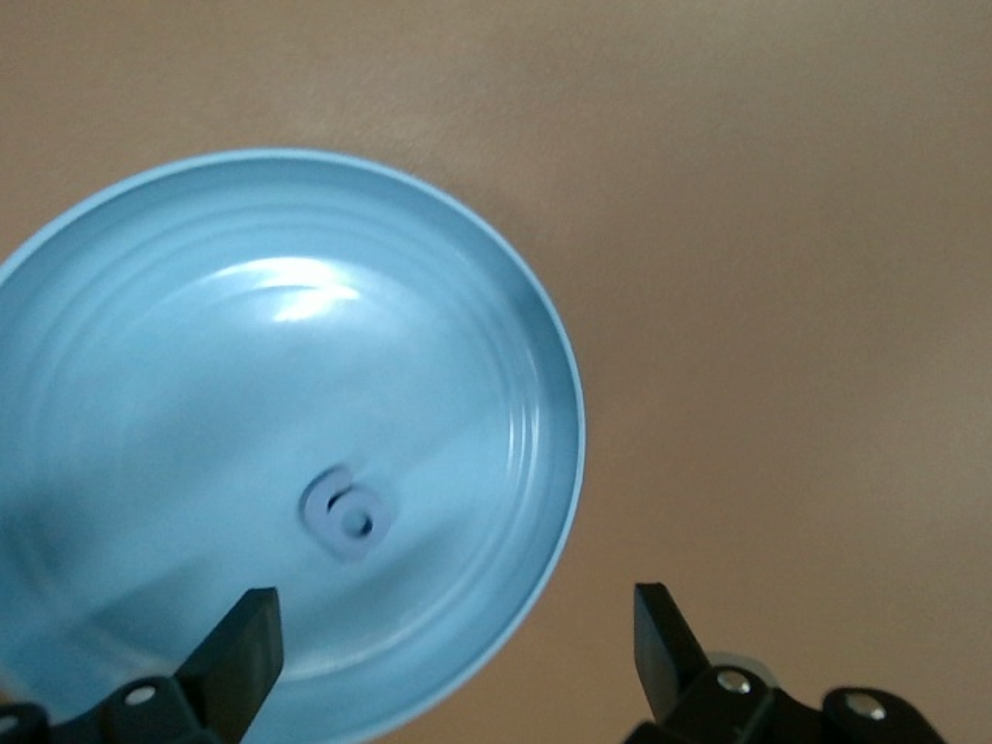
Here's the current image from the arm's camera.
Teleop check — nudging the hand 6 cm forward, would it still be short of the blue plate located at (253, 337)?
No.
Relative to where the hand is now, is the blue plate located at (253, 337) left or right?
Left.
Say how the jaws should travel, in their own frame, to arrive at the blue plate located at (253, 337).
7.0 cm left / 6.8 cm up / 4.1 cm forward.
